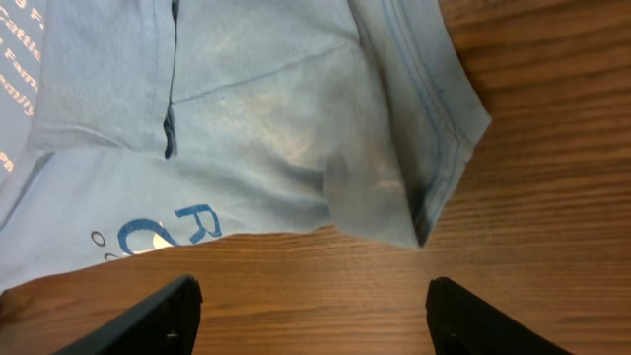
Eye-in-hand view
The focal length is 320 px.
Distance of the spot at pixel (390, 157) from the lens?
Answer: It's roughly 157 millimetres from the lens.
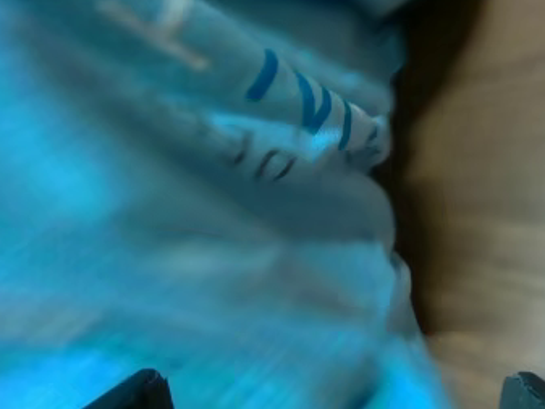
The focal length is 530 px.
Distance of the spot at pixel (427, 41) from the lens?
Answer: It's roughly 349 millimetres from the lens.
